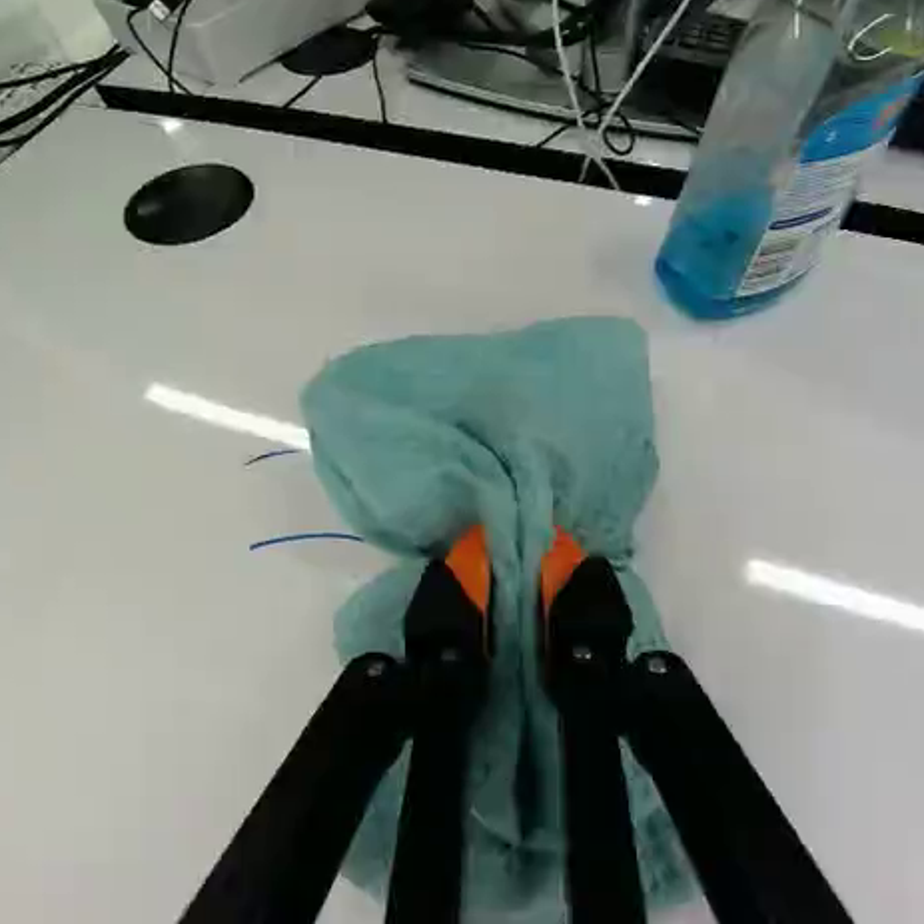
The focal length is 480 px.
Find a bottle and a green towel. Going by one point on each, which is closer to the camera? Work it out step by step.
Bottle: pixel (763, 218), depth ≈ 22.6 cm
Green towel: pixel (505, 406), depth ≈ 17.6 cm
Comparison: 17.6 < 22.6
Closer: green towel
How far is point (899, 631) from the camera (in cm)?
20.6
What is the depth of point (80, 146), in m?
0.376
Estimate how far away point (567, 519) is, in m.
0.173
